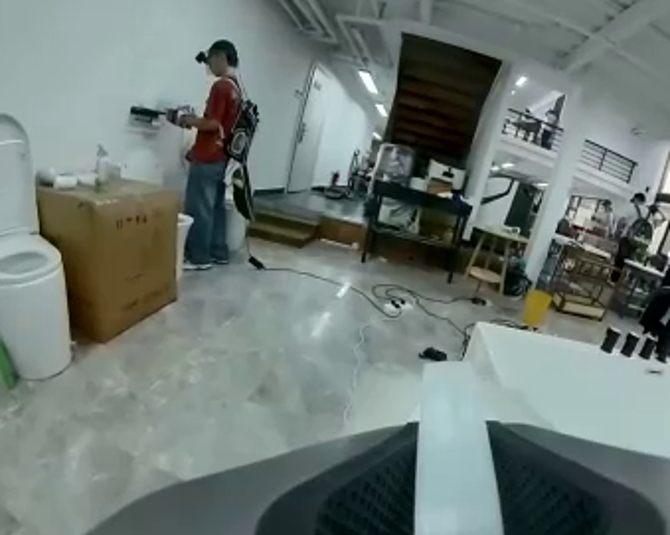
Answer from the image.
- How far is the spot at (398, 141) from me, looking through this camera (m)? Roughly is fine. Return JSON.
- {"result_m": 4.9}
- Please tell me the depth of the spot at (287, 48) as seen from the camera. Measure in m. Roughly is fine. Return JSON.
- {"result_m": 3.5}
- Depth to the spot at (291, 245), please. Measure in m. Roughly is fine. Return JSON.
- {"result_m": 3.2}
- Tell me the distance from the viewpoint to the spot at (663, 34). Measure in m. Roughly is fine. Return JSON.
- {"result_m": 1.1}
